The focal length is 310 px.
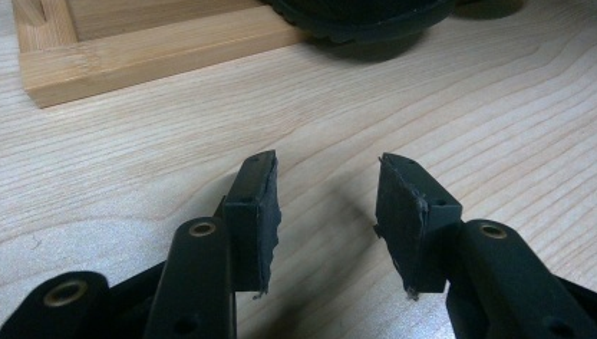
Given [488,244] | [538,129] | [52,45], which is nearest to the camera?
[488,244]

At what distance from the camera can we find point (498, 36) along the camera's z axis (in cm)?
18.2

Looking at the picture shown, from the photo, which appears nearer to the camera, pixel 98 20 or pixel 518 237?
pixel 518 237

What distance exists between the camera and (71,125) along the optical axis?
4.66 inches

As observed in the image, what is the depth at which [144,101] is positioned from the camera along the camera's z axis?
12.8cm

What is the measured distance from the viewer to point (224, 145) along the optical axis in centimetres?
12.2

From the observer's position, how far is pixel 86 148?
4.50 inches

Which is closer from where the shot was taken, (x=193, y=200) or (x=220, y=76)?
(x=193, y=200)

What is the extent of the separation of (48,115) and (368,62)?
0.14 m

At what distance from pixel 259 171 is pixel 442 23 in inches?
6.31

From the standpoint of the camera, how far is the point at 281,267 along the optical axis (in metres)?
0.10

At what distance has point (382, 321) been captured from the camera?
96 millimetres

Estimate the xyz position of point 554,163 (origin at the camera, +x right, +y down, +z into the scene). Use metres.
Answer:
(0.114, -0.003, 0.137)

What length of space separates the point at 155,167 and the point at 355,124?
0.08 meters

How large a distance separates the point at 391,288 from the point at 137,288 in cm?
7.5

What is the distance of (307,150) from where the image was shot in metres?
0.12

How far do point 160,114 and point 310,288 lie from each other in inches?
3.50

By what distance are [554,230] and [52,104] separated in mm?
201

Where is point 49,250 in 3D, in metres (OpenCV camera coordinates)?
(-0.077, 0.025, 0.095)

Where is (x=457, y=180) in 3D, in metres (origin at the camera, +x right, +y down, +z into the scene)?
(0.065, 0.004, 0.126)

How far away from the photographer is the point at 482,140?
13.9cm

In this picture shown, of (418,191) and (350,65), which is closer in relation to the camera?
(418,191)

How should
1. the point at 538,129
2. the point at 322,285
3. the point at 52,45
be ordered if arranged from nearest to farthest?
the point at 322,285 → the point at 52,45 → the point at 538,129
